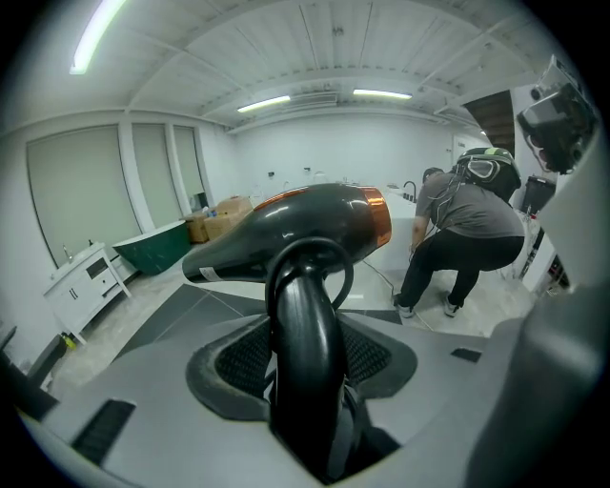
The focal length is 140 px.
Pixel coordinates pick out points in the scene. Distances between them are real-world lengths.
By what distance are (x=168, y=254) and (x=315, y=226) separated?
2.752 m

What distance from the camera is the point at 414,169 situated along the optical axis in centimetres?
331.0

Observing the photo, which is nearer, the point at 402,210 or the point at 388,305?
the point at 388,305

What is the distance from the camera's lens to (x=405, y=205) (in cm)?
156.4

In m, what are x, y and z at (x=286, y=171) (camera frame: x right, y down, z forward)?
(-0.511, -2.375, 4.296)

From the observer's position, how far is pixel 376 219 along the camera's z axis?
0.090m

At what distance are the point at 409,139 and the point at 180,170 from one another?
6.017 metres

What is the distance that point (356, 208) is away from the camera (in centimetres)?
8.9

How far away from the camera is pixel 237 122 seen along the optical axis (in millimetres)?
3514

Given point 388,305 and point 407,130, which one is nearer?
point 388,305

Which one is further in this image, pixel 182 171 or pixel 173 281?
pixel 182 171

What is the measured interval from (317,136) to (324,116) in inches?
24.41

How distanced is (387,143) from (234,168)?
4.812 metres

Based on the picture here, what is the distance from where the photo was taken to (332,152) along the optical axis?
3.742 metres

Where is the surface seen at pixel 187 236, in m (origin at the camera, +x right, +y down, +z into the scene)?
(-2.114, -0.153, 2.237)

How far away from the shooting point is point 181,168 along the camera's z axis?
2.556m

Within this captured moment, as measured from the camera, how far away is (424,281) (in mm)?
804
